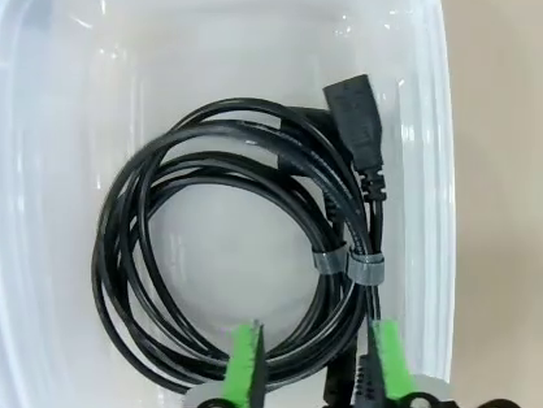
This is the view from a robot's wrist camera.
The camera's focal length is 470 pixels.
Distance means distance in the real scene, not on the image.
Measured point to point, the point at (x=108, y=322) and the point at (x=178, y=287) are 0.05 meters apart.
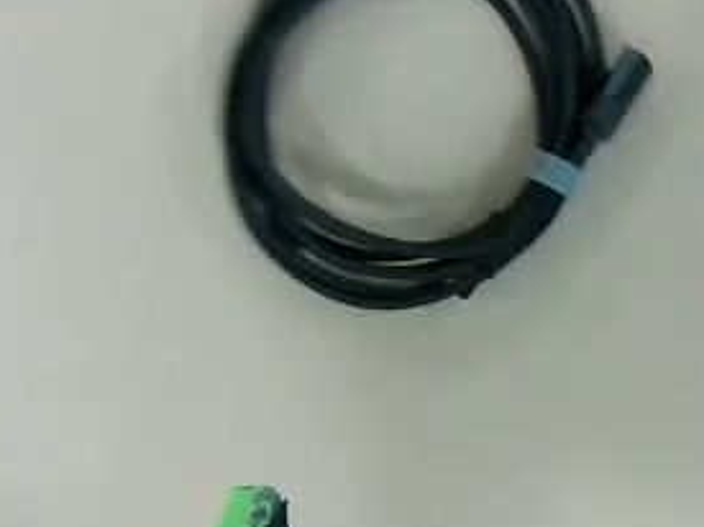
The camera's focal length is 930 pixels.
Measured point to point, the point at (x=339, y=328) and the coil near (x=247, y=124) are 0.08 meters apart.
